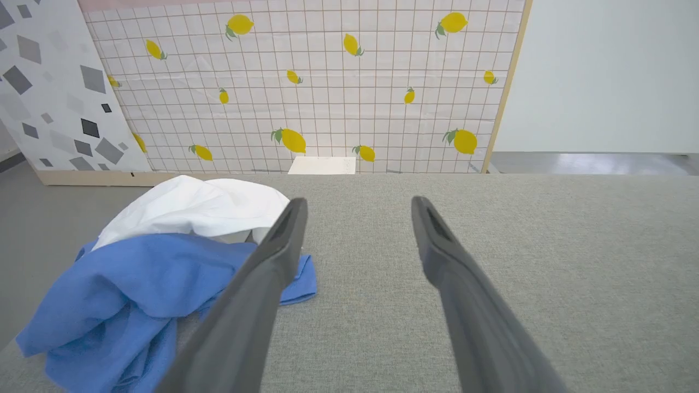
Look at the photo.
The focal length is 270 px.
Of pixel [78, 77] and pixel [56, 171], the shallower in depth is pixel [78, 77].
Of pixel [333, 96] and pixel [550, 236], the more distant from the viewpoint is pixel [333, 96].
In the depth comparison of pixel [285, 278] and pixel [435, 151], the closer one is pixel [285, 278].
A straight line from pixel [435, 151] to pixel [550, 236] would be 26.0in long.
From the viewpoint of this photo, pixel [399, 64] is 30.5in away.
